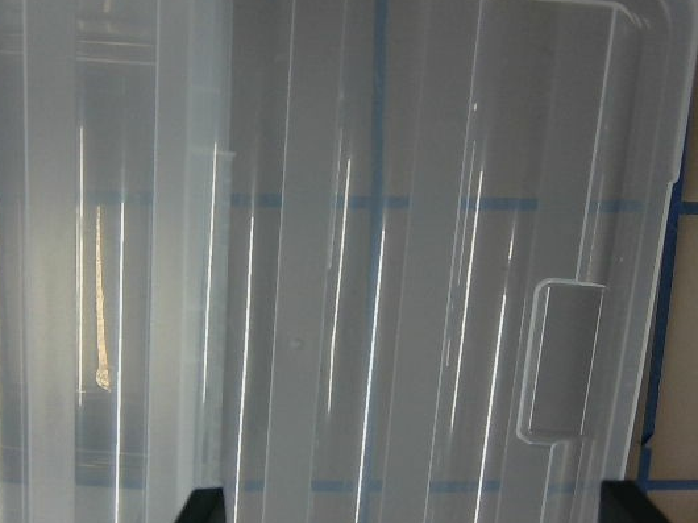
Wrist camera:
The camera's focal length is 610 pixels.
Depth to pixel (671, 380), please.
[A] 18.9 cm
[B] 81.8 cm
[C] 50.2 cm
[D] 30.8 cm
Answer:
C
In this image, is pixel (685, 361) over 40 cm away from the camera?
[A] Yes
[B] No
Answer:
A
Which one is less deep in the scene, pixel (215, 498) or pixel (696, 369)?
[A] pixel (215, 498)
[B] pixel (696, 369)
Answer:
A
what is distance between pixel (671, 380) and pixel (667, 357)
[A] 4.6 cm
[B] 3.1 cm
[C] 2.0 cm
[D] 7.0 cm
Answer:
C
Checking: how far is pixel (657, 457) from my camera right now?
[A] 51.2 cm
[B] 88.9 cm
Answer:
A
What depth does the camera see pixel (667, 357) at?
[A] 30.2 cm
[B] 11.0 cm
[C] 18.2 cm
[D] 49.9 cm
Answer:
D
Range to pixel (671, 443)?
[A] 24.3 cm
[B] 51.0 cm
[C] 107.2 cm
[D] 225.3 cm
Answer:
B
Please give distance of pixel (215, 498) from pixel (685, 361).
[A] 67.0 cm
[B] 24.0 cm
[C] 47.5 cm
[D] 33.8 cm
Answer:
C
